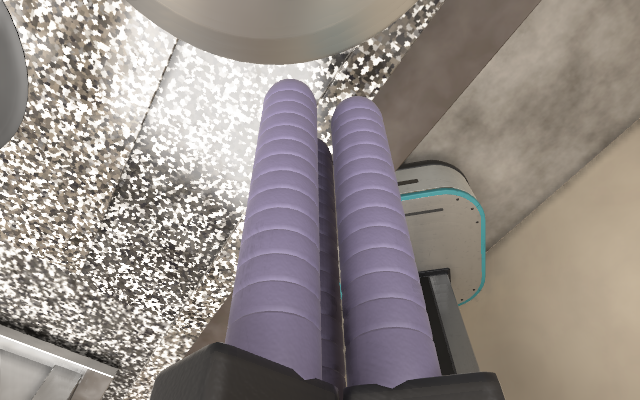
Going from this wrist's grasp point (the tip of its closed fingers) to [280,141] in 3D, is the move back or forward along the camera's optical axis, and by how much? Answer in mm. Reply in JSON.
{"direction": "back", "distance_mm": 40}

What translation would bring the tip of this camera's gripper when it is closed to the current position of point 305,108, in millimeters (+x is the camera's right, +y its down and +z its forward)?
(-4, 3, -26)

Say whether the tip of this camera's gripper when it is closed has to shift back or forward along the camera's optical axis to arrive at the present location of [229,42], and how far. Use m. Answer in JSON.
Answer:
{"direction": "forward", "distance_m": 0.041}

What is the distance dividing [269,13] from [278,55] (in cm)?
2.5

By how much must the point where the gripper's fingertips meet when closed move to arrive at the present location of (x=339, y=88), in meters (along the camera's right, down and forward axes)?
(0.018, -0.070, 0.215)

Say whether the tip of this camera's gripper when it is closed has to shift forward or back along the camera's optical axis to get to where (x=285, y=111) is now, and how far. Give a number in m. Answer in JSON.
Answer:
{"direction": "back", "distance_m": 0.030}

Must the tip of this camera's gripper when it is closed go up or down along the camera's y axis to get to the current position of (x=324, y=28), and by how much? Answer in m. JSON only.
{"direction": "up", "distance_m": 0.045}

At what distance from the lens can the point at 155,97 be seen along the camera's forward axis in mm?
374

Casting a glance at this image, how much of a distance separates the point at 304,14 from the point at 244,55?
0.04 m

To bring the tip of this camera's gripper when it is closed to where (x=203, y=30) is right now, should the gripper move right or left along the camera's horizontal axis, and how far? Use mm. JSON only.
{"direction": "left", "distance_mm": 51}

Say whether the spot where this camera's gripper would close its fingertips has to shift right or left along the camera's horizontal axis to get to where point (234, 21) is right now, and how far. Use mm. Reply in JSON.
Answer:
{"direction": "left", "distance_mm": 36}

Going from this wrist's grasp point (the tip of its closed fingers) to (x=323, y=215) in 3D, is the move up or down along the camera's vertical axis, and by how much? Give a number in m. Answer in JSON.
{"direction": "down", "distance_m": 0.034}

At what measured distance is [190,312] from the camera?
515 mm

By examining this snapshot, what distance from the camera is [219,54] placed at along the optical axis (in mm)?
190

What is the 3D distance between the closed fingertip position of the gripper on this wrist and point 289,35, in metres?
0.06

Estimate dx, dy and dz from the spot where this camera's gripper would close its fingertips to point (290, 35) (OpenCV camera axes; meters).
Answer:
(-0.012, -0.043, 0.035)

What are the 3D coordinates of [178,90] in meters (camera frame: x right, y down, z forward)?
(-0.132, -0.102, 0.370)

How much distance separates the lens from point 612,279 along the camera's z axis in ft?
3.60

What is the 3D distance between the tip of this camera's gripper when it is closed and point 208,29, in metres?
0.08

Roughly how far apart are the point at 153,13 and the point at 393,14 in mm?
108
